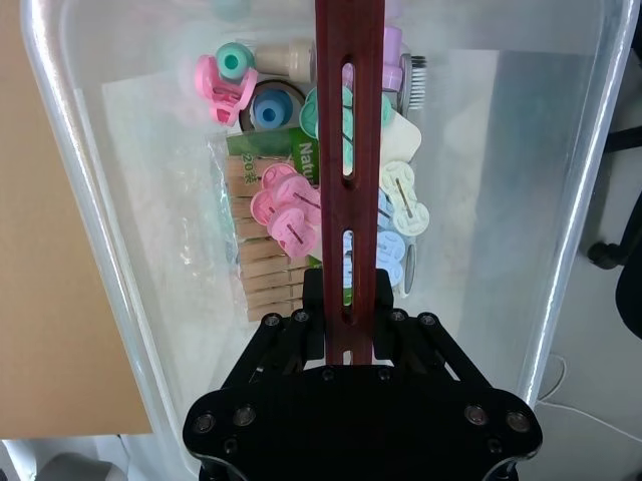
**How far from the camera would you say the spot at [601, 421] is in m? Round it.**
1.18

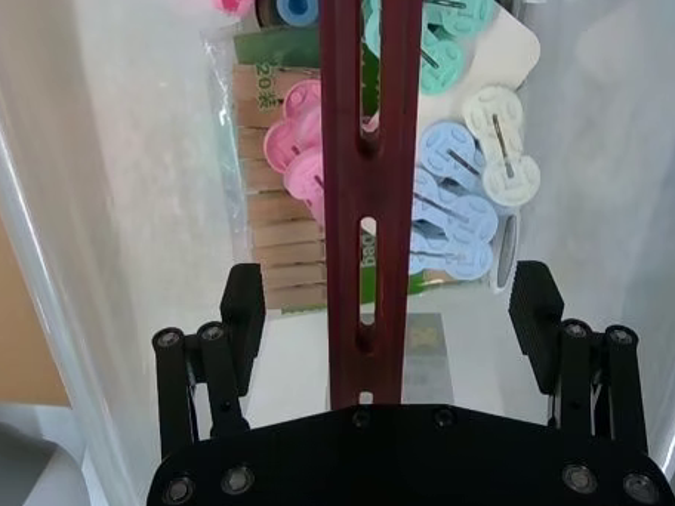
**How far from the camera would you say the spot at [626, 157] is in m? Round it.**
0.28

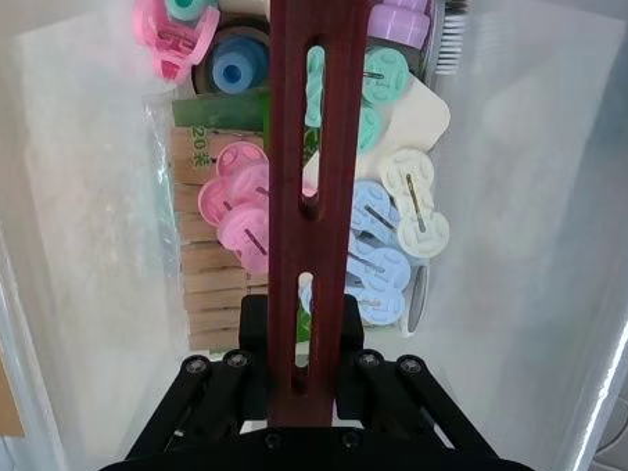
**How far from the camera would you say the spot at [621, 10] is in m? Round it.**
0.24

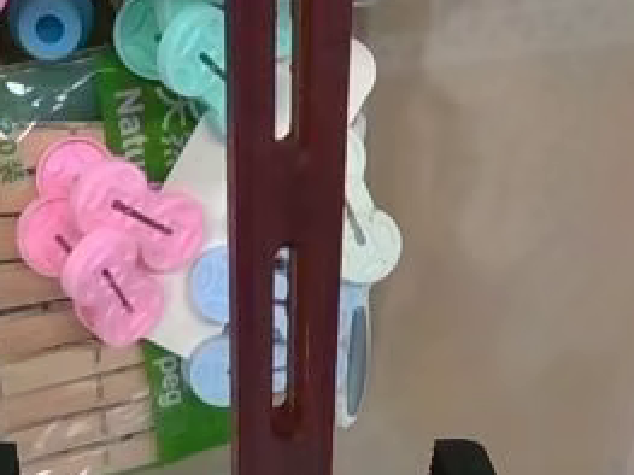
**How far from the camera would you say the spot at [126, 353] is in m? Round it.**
0.31

